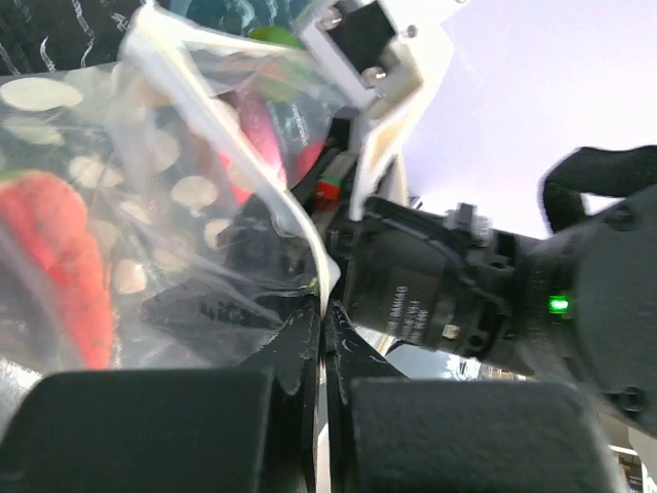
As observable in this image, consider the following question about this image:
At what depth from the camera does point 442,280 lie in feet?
0.49

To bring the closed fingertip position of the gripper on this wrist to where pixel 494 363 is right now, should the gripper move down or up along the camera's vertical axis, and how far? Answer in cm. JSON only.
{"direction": "down", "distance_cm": 2.5}

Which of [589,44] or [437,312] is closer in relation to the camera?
[437,312]

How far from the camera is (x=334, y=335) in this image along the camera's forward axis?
10.4 centimetres

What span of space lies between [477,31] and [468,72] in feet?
0.20

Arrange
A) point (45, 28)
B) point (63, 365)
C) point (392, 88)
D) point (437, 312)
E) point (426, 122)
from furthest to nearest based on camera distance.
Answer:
point (426, 122)
point (45, 28)
point (63, 365)
point (437, 312)
point (392, 88)

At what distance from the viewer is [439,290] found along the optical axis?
0.15 metres

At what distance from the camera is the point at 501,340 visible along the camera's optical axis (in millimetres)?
149

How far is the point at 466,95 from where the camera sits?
685 millimetres

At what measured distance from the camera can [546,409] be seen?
33 millimetres

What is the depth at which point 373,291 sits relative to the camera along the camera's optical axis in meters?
0.16

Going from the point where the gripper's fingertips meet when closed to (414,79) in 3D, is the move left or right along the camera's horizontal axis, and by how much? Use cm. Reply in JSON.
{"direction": "right", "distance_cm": 2.7}

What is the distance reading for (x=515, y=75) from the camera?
636mm

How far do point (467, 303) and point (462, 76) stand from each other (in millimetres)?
632

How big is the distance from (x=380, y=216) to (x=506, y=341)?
6.6 centimetres

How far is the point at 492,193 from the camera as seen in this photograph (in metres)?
0.77

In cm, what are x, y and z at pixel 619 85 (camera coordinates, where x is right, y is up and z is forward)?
(42.6, 24.2, 58.3)

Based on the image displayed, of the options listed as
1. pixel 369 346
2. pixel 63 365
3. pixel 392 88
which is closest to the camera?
pixel 369 346

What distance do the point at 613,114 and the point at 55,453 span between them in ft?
2.52

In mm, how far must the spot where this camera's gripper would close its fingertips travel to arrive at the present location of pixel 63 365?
166

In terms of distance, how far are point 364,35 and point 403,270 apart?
0.08 meters

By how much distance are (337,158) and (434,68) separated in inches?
1.90

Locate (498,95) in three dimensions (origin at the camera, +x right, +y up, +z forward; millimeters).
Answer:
(281, 259, 663)

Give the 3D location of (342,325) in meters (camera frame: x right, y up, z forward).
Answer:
(0.003, -0.021, 0.112)

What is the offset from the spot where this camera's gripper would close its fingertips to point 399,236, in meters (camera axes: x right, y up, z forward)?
(0.029, 0.025, 0.006)

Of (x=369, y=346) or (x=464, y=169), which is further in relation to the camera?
(x=464, y=169)

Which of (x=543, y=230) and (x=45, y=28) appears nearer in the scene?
(x=45, y=28)
